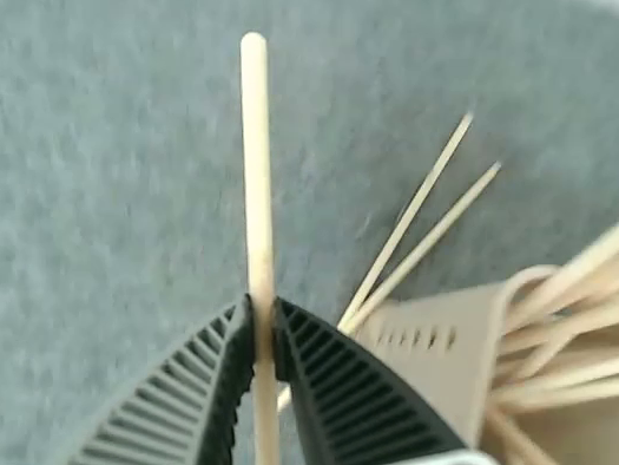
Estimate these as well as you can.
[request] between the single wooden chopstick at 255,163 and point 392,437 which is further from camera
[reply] Farther: the single wooden chopstick at 255,163
